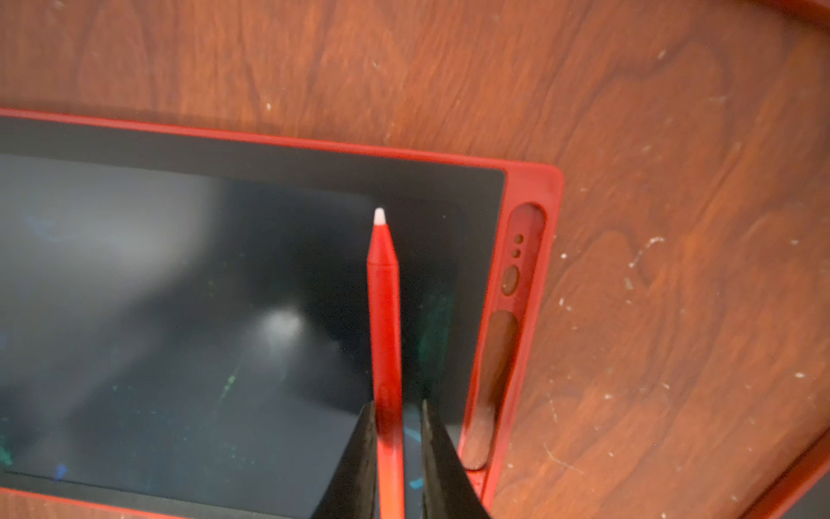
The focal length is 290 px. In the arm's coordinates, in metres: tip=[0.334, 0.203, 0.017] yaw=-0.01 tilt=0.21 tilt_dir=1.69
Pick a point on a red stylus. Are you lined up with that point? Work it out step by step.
Red stylus: pixel (384, 315)
Spot straight below the gripper: (406, 418)
Error right in the image ≈ -0.006 m
Error up in the image ≈ 0.039 m
Image right, in the arm's axes = (cos(yaw), sin(yaw)) = (cos(-0.01), sin(-0.01)) = (1.000, -0.010)
Image up, in the arm's axes = (-sin(yaw), cos(yaw)) = (0.010, 1.000)
Move = error right × image right + error up × image up = -0.006 × (1.000, -0.010) + 0.039 × (0.010, 1.000) = (-0.006, 0.039) m
Target = tip + move = (0.334, 0.203) + (-0.006, 0.039) = (0.328, 0.242) m
Distance to move = √((-0.006)² + 0.039²) = 0.039 m
Lined up (within 0.02 m)? 0.039 ≥ 0.02, so no
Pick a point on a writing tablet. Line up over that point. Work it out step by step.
Writing tablet: pixel (532, 188)
Spot straight below the gripper: (406, 418)
Error right in the image ≈ 0.033 m
Error up in the image ≈ 0.070 m
Image right, in the arm's axes = (cos(yaw), sin(yaw)) = (cos(-0.01), sin(-0.01)) = (1.000, -0.010)
Image up, in the arm's axes = (-sin(yaw), cos(yaw)) = (0.010, 1.000)
Move = error right × image right + error up × image up = 0.033 × (1.000, -0.010) + 0.070 × (0.010, 1.000) = (0.034, 0.070) m
Target = tip + move = (0.334, 0.203) + (0.034, 0.070) = (0.368, 0.273) m
Distance to move = √(0.034² + 0.070²) = 0.078 m
Lined up to begin with (within 0.02 m)? 0.078 ≥ 0.02, so no
